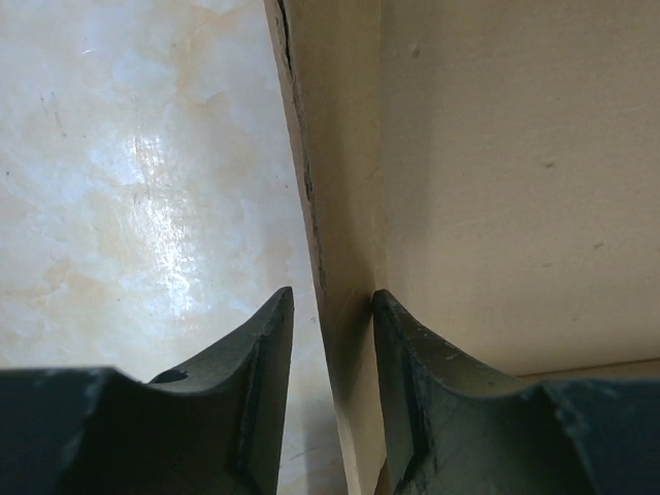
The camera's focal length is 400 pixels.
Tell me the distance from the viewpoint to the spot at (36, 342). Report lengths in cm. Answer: It's roughly 18.8 centimetres from the lens.
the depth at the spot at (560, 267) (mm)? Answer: 177 millimetres from the camera.
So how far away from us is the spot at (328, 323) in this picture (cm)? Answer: It's roughly 12.2 centimetres from the lens.
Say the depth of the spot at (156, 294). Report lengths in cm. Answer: Somewhere near 17.8 centimetres.
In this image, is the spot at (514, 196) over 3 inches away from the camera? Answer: yes
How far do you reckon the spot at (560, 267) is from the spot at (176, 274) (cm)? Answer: It comes to 16.9 centimetres.
